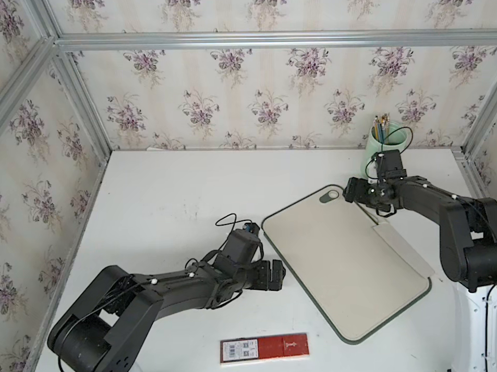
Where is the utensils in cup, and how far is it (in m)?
(381, 124), 1.049 m
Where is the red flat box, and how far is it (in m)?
(254, 348), 0.824 m
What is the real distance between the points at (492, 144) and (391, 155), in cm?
49.3
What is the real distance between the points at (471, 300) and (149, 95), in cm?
96.3
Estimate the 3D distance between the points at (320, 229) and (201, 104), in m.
0.517
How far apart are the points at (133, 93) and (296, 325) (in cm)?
79.4
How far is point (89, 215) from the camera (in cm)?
108.3
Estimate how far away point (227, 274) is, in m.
0.731
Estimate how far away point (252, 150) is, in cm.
126.1
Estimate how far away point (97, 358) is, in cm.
44.4
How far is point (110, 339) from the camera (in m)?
0.454
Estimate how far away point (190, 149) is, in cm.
125.5
